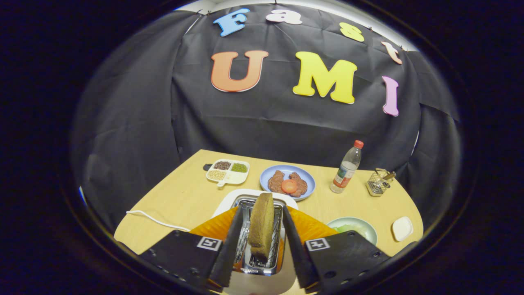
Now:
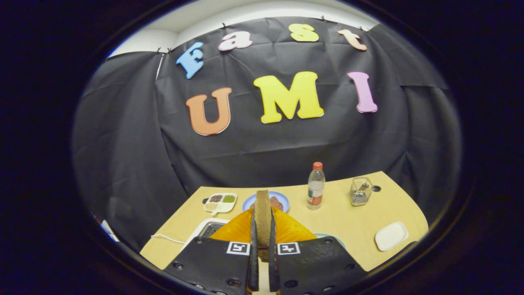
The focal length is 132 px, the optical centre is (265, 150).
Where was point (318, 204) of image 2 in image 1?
[344, 187]
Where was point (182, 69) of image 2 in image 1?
[218, 27]
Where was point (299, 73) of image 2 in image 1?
[341, 60]
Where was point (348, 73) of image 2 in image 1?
[382, 76]
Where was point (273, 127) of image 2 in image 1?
[303, 100]
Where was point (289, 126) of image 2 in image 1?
[319, 104]
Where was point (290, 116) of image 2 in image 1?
[322, 94]
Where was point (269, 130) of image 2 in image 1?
[297, 102]
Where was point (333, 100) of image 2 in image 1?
[364, 94]
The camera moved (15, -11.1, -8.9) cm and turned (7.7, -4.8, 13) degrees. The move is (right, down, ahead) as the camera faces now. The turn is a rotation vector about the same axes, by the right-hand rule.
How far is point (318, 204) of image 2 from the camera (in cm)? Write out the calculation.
Match in image 1: (344, 187)
Lens distortion: too large to triangulate
Estimated depth ≈ 45.7 cm
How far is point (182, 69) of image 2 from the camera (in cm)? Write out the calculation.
Match in image 1: (218, 27)
Lens distortion: too large to triangulate
Estimated depth ≈ 65.0 cm
